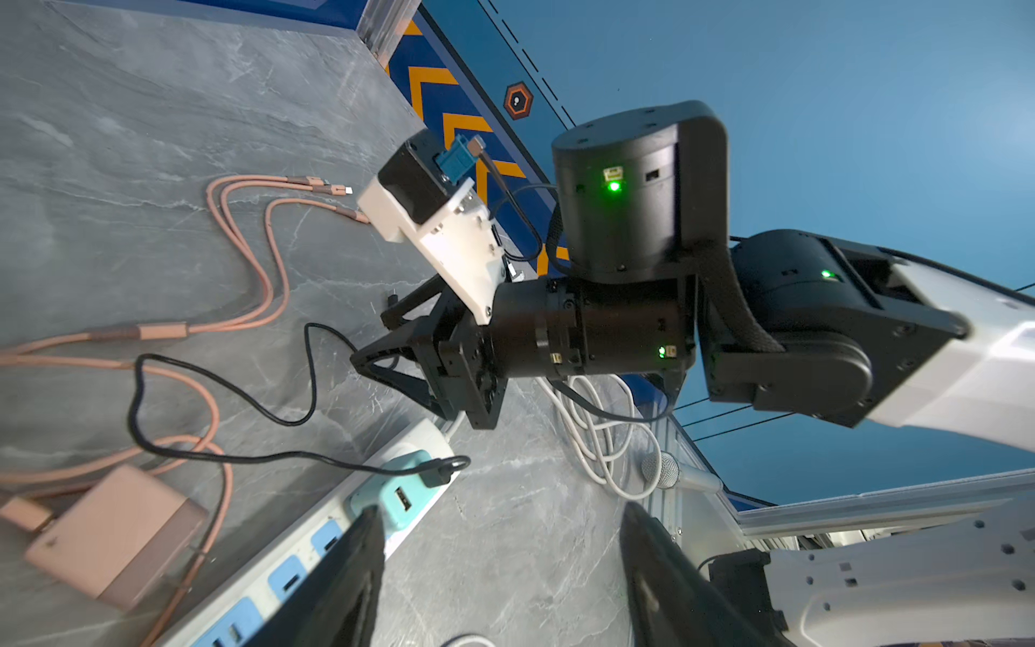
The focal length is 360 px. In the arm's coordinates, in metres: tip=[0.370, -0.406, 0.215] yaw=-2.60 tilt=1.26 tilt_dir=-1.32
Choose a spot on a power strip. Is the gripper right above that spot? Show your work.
Power strip: at (235, 612)
Where the gripper would land: (293, 578)
Gap right in the picture ≈ -0.023 m
Gap up in the picture ≈ -0.014 m
Picture right, in the arm's axes = (cos(yaw), sin(yaw)) = (cos(-2.60), sin(-2.60)) = (-0.857, -0.516)
Picture up, in the arm's axes = (-sin(yaw), cos(yaw)) = (0.516, -0.857)
Move = gap right × picture right + gap up × picture up = -0.023 × (-0.857, -0.516) + (-0.014) × (0.516, -0.857) = (0.012, 0.024) m
Goal = tip + move = (0.370, -0.406) + (0.012, 0.024) = (0.382, -0.382) m
Distance to move = √(0.012² + 0.024²) = 0.027 m
Lined up (within 0.02 m)? 0.027 ≥ 0.02, so no
